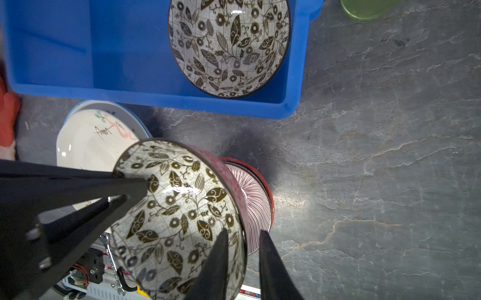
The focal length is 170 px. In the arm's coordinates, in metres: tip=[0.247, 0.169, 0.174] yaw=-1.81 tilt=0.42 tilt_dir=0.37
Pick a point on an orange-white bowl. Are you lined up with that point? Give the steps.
Orange-white bowl: pixel (256, 205)
Going straight down, the gripper lands at: (241, 240)
Error right in the picture ≈ -0.008 m (measured in the arm's xy plane; from this camera angle, the point appears right of the landing spot)
Error up in the picture ≈ -0.027 m (measured in the arm's xy plane; from this camera angle, the point appears above the landing spot)
Picture right, in the arm's axes = (cos(yaw), sin(yaw)) = (cos(-1.81), sin(-1.81)) = (-0.237, -0.972)
Picture up, in the arm's axes = (-sin(yaw), cos(yaw)) = (0.972, -0.237)
Move = error right × picture right + error up × picture up = -0.008 × (-0.237, -0.972) + (-0.027) × (0.972, -0.237) = (-0.024, 0.014) m
Target = tip + move = (0.247, 0.169) + (-0.024, 0.014) = (0.223, 0.183) m
Length of the move = √((-0.024)² + 0.014²) = 0.028 m
Lined up (within 0.02 m)? 0.028 ≥ 0.02, so no
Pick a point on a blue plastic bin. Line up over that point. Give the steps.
Blue plastic bin: pixel (51, 46)
Going straight down, the gripper lands at: (241, 240)
Error right in the picture ≈ -0.313 m
Error up in the picture ≈ 0.165 m
Picture right, in the arm's axes = (cos(yaw), sin(yaw)) = (cos(-1.81), sin(-1.81)) = (-0.237, -0.972)
Picture up, in the arm's axes = (-sin(yaw), cos(yaw)) = (0.972, -0.237)
Move = error right × picture right + error up × picture up = -0.313 × (-0.237, -0.972) + 0.165 × (0.972, -0.237) = (0.235, 0.265) m
Target = tip + move = (0.247, 0.169) + (0.235, 0.265) = (0.482, 0.434) m
Length of the move = √(0.235² + 0.265²) = 0.354 m
Lined up before the move (within 0.02 m)? 0.354 ≥ 0.02, so no
